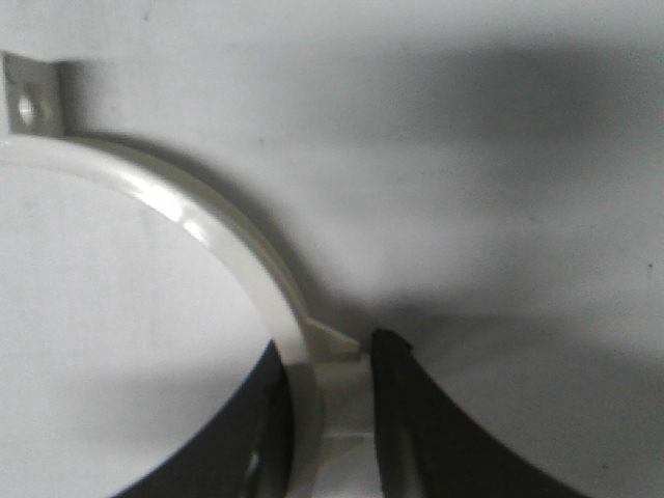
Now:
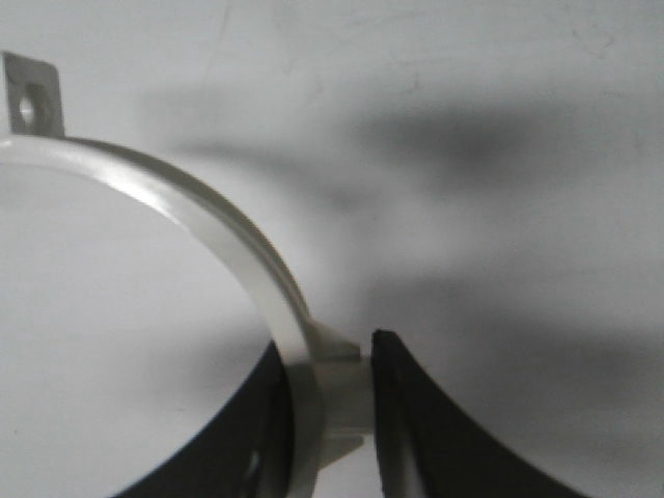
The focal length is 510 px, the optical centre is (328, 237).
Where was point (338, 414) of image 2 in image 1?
moved
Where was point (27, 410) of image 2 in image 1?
out of view
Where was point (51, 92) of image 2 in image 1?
moved
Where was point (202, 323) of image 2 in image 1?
out of view
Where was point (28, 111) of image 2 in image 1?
moved
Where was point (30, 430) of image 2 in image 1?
out of view
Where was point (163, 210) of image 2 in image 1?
moved
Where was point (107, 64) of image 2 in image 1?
out of view
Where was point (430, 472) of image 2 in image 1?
on the gripper
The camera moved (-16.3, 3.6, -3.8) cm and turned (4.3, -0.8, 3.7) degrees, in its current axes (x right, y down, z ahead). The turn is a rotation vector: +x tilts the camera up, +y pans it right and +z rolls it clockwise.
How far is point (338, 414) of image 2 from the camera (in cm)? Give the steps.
Match in image 1: it moved, so can't triangulate
Depth by eye ≈ 10.3 cm
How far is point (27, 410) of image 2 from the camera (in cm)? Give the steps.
Match in image 1: out of view, so can't triangulate
Depth by eye ≈ 17.4 cm
